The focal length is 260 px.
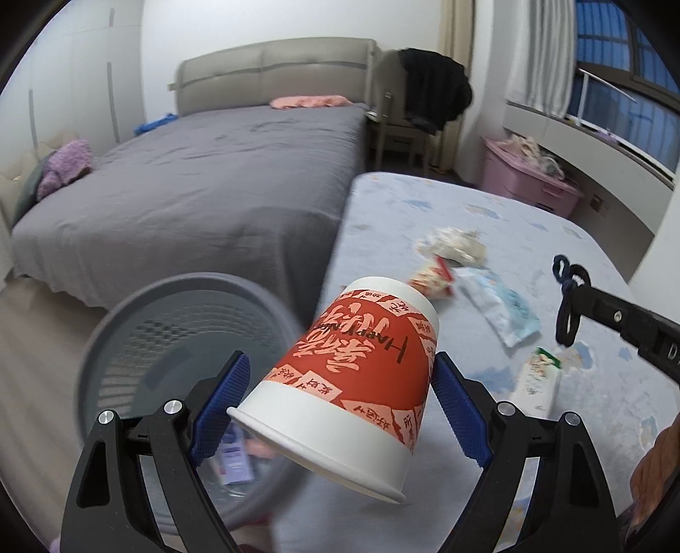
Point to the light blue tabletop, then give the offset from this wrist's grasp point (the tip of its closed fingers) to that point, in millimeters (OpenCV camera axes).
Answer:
(531, 221), offset (436, -178, 334)

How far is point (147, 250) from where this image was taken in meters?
0.367

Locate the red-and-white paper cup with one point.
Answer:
(361, 379)

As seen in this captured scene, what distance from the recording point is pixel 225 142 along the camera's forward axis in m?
0.736

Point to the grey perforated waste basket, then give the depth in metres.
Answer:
(128, 323), 0.233 metres

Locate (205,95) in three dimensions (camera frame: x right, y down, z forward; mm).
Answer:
(-1233, -1729, 1684)

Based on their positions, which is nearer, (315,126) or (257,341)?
(257,341)

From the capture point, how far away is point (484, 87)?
1.150 metres

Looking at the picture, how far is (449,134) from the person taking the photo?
1.683 m

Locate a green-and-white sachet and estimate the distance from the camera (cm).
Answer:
(538, 381), 17.4 cm

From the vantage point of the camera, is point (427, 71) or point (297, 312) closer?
point (297, 312)

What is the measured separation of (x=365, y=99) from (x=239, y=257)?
2018mm

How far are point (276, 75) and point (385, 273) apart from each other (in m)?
2.233

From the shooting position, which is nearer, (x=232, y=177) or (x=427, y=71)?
(x=232, y=177)

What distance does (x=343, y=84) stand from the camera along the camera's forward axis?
1.627 metres

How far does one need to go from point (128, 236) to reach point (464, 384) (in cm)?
53.9

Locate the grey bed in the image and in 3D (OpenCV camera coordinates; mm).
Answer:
[204, 187], at (-244, -174, 401)

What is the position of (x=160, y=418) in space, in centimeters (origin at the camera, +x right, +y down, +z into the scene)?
(-5.6, 4.1, 5.8)

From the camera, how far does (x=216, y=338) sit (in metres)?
0.318

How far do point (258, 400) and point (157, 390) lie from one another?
0.333 m

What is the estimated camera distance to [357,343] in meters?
0.087

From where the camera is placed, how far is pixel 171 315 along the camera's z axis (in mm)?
275
